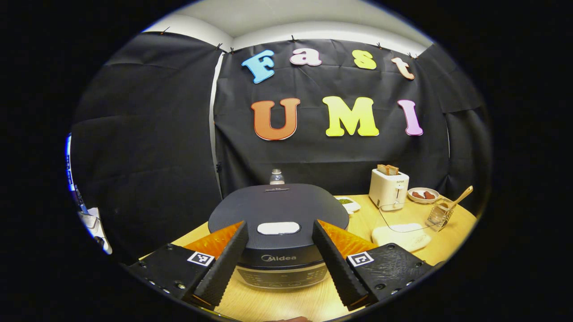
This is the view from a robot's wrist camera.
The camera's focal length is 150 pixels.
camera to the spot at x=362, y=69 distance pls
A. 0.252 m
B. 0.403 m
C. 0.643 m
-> C
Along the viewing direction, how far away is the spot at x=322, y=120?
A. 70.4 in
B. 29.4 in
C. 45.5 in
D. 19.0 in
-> B
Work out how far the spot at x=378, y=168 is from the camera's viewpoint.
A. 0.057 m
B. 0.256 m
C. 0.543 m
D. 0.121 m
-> C
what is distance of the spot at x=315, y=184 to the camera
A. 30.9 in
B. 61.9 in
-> A
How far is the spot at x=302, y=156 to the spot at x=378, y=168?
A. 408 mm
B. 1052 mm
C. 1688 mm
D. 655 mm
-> A
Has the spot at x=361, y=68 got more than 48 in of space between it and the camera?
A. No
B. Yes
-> A
